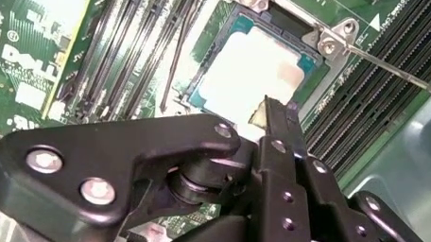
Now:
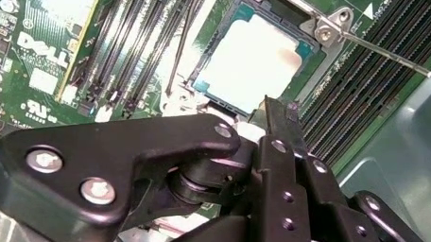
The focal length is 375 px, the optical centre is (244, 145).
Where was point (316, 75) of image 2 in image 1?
[319, 89]
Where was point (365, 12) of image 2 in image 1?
[371, 24]
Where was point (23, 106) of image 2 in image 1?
[9, 121]
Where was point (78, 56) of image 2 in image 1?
[66, 71]
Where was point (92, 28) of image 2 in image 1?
[80, 42]
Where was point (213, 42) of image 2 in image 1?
[209, 55]
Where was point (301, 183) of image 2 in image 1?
on the gripper
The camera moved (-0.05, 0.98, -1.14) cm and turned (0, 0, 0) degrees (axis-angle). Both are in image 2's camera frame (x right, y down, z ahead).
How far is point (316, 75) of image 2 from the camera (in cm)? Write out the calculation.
Match in image 1: (319, 89)
Lens distortion: small
Without the rotation = (319, 89) rotated by (0, 0, 0) degrees = (319, 89)
Disparity in y = 89 - 75 = 14 px
Pixels from centre = 89 - 145 = -56 px
Depth = (focal length * move down - pixels from centre * move ahead) / disparity = (375 * 0.98 - (-56) * (-1.14)) / 14 = (367.5 - 63.84) / 14 = 303.66 / 14 = 21.7 cm
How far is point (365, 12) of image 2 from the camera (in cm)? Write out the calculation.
Match in image 1: (371, 24)
Lens distortion: small
Without the rotation = (371, 24) rotated by (0, 0, 0) degrees = (371, 24)
Disparity in y = 24 - 12 = 12 px
Pixels from centre = 24 - 145 = -121 px
Depth = (focal length * move down - pixels from centre * move ahead) / disparity = (375 * 0.98 - (-121) * (-1.14)) / 12 = (367.5 - 137.94) / 12 = 229.56 / 12 = 19.1 cm
